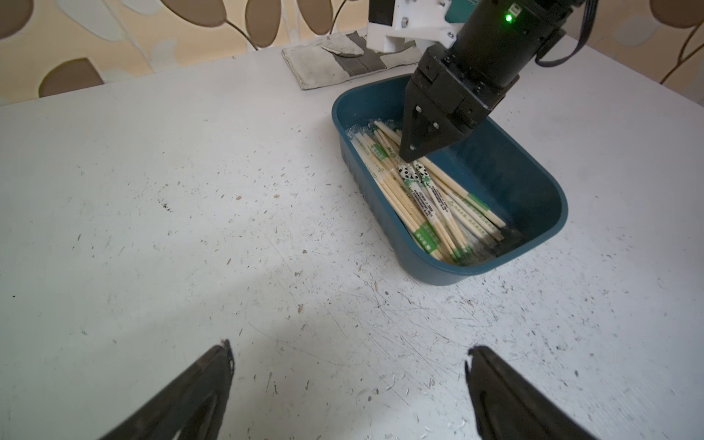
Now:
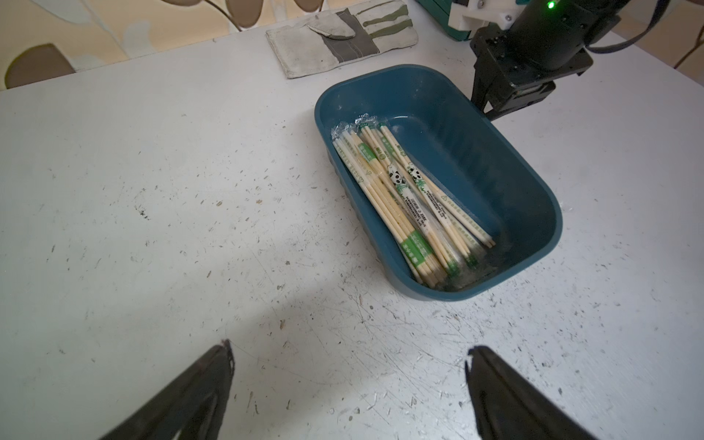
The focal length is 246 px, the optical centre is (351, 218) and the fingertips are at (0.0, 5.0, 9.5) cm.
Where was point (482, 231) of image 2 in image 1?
[490, 224]
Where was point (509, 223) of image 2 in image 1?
[516, 215]
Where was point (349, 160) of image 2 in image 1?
[362, 158]
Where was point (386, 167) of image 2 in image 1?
[396, 164]
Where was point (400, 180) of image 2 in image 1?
[408, 176]
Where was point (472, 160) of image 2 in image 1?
[477, 160]
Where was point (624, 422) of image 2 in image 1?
[643, 404]
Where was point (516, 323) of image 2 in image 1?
[528, 308]
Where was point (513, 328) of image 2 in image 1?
[526, 313]
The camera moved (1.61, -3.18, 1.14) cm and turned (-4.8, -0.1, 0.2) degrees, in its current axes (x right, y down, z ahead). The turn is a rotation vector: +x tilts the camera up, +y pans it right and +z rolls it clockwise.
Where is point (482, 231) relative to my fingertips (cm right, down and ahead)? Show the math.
Match in image 1: (490, 224)
Lens distortion: small
Corrected for the turn = (490, 224) rotated by (4.8, 0.1, -0.2) degrees = (491, 203)
Disparity in y = 203 - 231 = -28 px
Pixels from centre = 203 - 218 = -15 px
Depth = (focal length * move down - pixels from centre * move ahead) / disparity = (246 * (-3.18) - (-15) * 1.14) / (-28) = (-782.28 - (-17.1)) / (-28) = -765.18 / (-28) = 27.3 cm
Right of the camera = (x - centre x) * depth / focal length = (482 - 351) * 27.3 / 246 = 14.5 cm
Down from the camera = (y - centre y) * depth / focal length = (231 - 218) * 27.3 / 246 = 1.4 cm
Offset = (right, down, depth) - fingertips = (14.5, 1.4, 27.3) - (0.0, 5.0, 9.5) = (14.5, -3.6, 17.8) cm
Between the fingers? no
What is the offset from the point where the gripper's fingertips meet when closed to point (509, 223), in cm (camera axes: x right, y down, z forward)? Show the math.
Match in image 1: (516, 215)
Lens distortion: small
Corrected for the turn = (516, 215) rotated by (4.8, 0.1, -0.2) degrees = (517, 194)
Disparity in y = 194 - 223 = -29 px
Pixels from centre = 194 - 218 = -24 px
Depth = (focal length * move down - pixels from centre * move ahead) / disparity = (246 * (-3.18) - (-24) * 1.14) / (-29) = (-782.28 - (-27.36)) / (-29) = -754.92 / (-29) = 26.0 cm
Right of the camera = (x - centre x) * depth / focal length = (509 - 351) * 26.0 / 246 = 16.7 cm
Down from the camera = (y - centre y) * depth / focal length = (223 - 218) * 26.0 / 246 = 0.5 cm
Offset = (right, down, depth) - fingertips = (16.7, 0.5, 26.0) - (0.0, 5.0, 9.5) = (16.7, -4.5, 16.5) cm
Between the fingers? no
